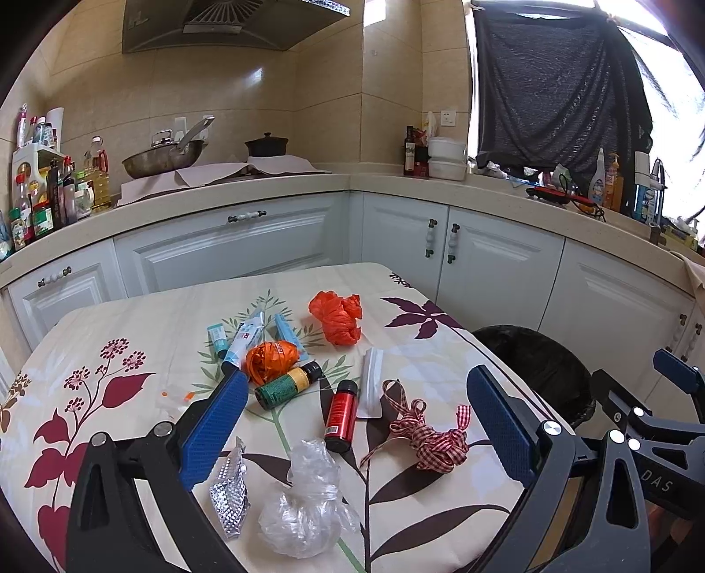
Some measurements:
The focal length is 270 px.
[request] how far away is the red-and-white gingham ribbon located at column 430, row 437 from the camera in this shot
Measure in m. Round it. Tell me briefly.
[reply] 0.18 meters from the camera.
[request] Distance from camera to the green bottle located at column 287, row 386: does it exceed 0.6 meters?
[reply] No
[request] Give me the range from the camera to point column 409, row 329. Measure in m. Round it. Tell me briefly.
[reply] It's roughly 0.36 meters from the lens.
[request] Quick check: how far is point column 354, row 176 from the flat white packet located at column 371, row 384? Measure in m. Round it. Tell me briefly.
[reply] My estimate is 0.82 meters.
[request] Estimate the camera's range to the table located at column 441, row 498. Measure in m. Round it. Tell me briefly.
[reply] It's 0.15 meters away.
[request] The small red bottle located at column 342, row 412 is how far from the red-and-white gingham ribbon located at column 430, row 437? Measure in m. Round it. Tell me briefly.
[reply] Straight line: 0.07 meters.
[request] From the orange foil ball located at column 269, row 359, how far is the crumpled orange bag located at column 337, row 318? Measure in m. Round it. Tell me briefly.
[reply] Roughly 0.10 meters in a straight line.
